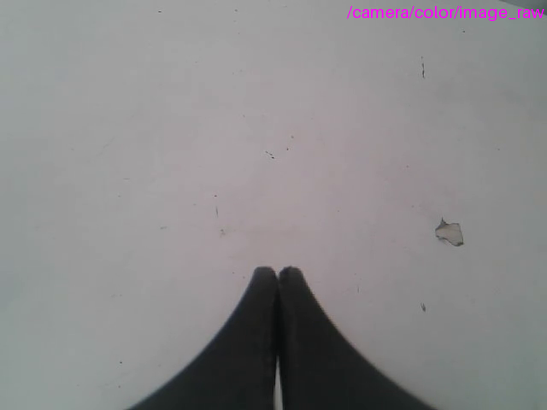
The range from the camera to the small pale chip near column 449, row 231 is 31 cm.
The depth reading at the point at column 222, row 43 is 41 cm.
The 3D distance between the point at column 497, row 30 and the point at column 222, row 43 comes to 38 cm.
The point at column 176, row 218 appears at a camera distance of 27 cm.
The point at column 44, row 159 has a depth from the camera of 28 cm.
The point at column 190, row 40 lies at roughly 40 cm from the camera.
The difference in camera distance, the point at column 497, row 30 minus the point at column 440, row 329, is 30 cm.
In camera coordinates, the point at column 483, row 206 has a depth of 33 cm.
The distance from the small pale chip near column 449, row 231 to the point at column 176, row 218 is 19 cm.
